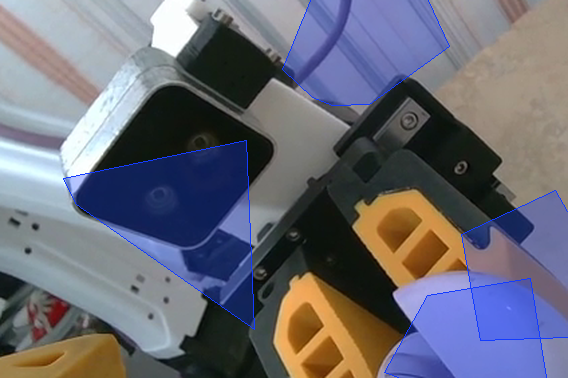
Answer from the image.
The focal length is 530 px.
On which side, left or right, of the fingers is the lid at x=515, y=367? Right
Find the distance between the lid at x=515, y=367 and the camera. 3.0 inches
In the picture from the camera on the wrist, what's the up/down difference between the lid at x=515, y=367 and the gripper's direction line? 0.6 inches up
